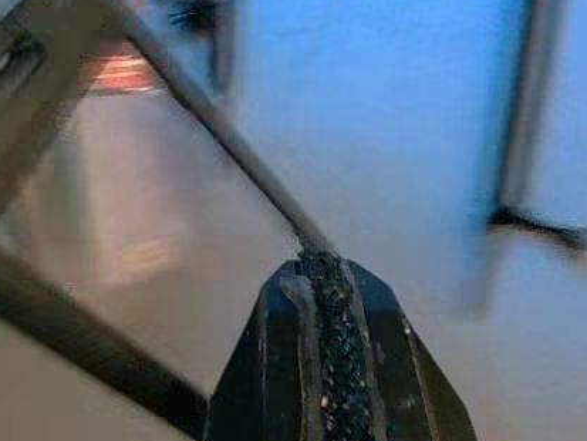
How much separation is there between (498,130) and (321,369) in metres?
0.18

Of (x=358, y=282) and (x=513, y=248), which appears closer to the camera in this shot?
(x=358, y=282)

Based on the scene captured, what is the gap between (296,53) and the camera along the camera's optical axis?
9.18 inches

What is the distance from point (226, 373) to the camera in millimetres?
81

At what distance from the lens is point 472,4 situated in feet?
0.72

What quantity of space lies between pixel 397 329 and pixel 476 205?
0.17m

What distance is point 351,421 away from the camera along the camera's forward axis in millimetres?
71

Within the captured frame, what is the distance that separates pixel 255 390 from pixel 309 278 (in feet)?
0.07

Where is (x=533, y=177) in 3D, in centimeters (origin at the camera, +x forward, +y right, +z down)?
(23.9, 9.7, -1.8)

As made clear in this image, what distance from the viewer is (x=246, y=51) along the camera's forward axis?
0.766ft

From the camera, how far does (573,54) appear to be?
221mm

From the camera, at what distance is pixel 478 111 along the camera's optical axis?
23.3 centimetres

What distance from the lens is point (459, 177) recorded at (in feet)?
0.80

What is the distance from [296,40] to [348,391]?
0.603 ft

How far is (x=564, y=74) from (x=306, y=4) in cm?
10.3

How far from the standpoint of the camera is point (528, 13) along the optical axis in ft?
0.72

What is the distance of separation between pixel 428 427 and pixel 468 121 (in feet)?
0.60

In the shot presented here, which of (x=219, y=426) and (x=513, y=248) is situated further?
(x=513, y=248)

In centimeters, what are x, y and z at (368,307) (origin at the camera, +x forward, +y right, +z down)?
(8.7, 1.1, 1.3)

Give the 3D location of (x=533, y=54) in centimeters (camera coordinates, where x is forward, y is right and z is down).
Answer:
(22.4, 9.1, -6.3)
